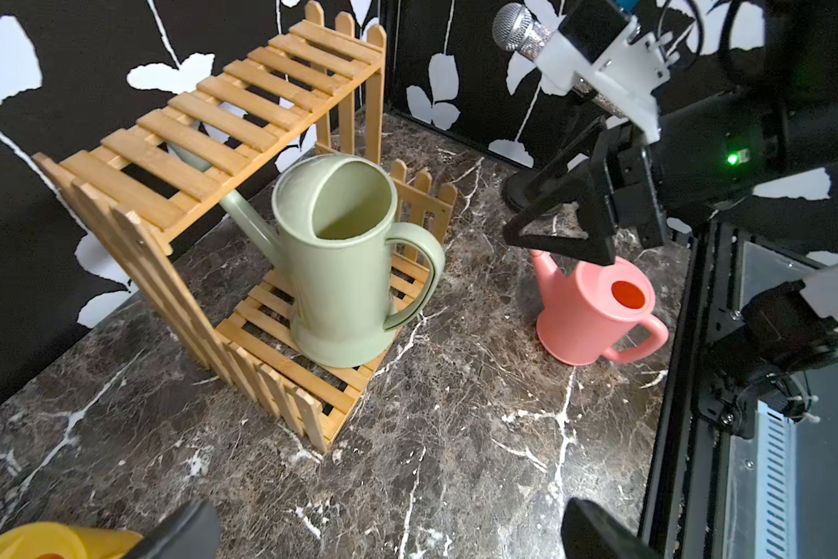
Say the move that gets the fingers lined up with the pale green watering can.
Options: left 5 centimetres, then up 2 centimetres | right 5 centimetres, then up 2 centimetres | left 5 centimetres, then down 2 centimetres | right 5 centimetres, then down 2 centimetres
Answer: left 5 centimetres, then up 2 centimetres
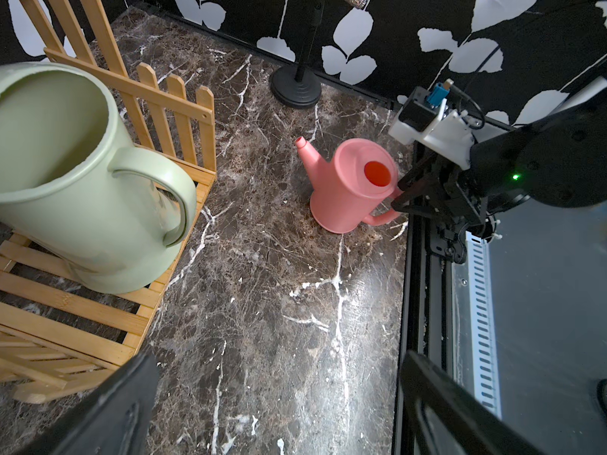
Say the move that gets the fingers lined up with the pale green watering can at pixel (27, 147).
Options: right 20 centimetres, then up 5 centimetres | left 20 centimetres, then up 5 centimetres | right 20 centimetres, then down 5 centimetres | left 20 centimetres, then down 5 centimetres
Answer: left 20 centimetres, then up 5 centimetres
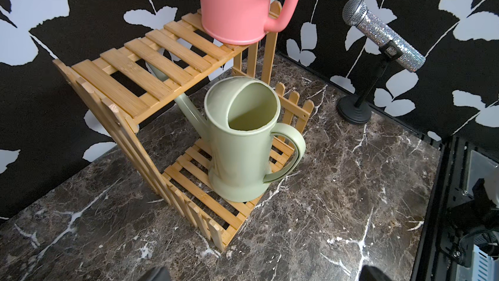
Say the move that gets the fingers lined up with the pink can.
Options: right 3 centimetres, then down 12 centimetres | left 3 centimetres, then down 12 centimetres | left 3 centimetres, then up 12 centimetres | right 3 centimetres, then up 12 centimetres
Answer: left 3 centimetres, then up 12 centimetres
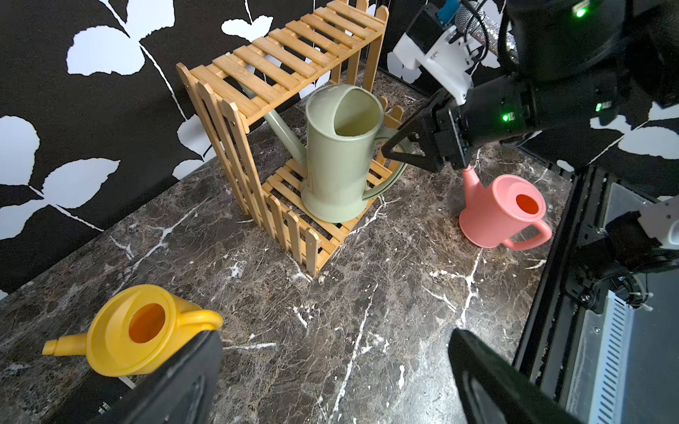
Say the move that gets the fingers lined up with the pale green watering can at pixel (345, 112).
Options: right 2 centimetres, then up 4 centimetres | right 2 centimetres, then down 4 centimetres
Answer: right 2 centimetres, then up 4 centimetres
